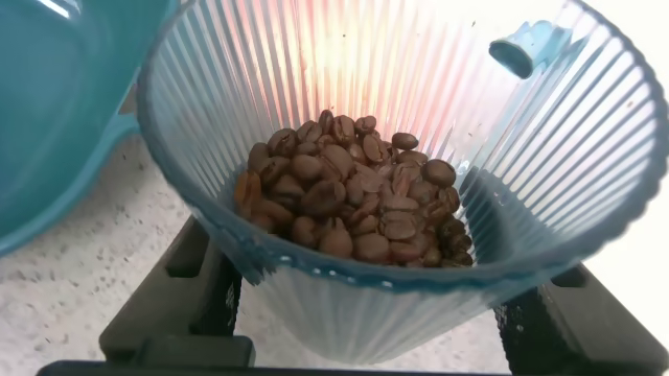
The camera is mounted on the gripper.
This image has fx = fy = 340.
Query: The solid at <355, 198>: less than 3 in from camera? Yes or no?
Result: no
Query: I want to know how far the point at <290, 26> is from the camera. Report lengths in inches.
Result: 4.4 in.
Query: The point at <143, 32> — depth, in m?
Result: The point at <143, 32> sits about 0.190 m away.
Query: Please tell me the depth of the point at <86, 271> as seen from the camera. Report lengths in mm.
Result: 187 mm.
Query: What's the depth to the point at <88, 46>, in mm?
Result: 209 mm.
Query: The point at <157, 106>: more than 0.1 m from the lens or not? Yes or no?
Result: no
